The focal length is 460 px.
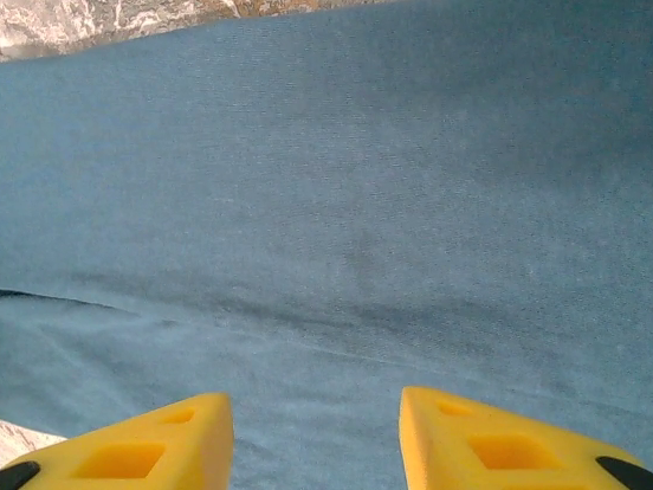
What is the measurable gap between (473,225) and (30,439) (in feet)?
1.082

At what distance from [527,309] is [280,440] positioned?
12.5 cm

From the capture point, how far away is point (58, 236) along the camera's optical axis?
0.240 meters

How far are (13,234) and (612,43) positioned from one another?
11.54 inches

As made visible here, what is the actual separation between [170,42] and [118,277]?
0.117 metres

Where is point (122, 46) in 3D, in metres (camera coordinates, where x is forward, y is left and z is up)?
(0.189, 0.086, 0.084)

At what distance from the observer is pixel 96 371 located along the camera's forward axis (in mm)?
257

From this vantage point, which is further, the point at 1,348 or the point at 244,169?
the point at 1,348

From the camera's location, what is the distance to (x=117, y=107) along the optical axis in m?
0.200

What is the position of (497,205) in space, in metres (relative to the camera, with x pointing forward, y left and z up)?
(0.146, -0.053, 0.012)

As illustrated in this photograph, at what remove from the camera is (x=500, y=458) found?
0.075 meters

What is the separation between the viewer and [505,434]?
0.073m

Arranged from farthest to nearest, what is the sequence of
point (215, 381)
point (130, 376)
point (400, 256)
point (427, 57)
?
1. point (130, 376)
2. point (215, 381)
3. point (400, 256)
4. point (427, 57)

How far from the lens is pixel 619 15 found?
0.121 metres

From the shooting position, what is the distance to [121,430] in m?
0.074

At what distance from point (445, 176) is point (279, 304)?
0.085 m

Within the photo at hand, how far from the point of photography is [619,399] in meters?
0.146

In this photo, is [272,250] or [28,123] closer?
[272,250]

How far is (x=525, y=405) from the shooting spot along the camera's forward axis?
0.522 feet

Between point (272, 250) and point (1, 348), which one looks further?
point (1, 348)

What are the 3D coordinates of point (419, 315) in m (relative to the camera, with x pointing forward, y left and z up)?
(0.167, -0.033, -0.025)

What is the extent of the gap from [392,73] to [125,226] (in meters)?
0.143

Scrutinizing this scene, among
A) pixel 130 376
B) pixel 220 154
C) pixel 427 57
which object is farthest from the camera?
pixel 130 376
